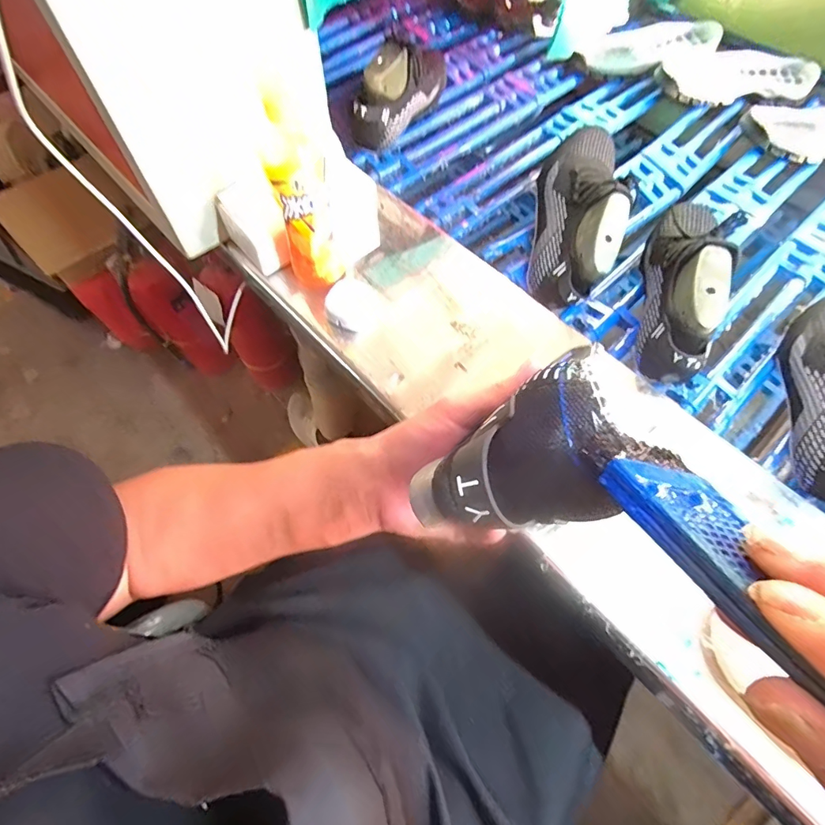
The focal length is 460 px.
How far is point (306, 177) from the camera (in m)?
0.457
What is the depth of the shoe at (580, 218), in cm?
58.5
